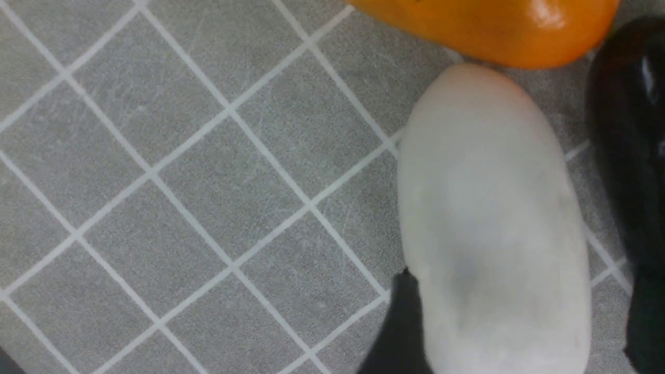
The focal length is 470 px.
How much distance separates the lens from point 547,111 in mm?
183

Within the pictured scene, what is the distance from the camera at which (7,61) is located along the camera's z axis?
0.577ft

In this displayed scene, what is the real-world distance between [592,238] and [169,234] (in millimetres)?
168

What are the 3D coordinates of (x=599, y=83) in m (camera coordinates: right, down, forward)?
(0.082, -0.036, 0.152)

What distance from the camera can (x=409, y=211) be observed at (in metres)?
0.15

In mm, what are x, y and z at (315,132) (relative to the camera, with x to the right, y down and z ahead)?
(-10, -24, 182)

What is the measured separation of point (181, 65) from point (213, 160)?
37 millimetres

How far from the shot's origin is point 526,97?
0.516 feet

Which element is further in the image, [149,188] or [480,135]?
[149,188]

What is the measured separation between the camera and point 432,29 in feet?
0.48

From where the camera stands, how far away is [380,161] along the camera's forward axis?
0.18 m

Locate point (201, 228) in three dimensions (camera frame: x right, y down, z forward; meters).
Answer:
(-0.056, 0.013, 0.186)

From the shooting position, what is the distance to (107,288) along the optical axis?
189 mm

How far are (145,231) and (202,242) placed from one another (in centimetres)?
2.2

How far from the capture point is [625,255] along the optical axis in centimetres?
17.5

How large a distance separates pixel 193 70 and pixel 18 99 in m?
0.07

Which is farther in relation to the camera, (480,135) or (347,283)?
(347,283)

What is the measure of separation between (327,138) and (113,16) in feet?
0.30

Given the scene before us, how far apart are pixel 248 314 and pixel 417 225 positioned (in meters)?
0.08

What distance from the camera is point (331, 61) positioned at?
178 mm

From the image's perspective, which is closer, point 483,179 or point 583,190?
point 483,179
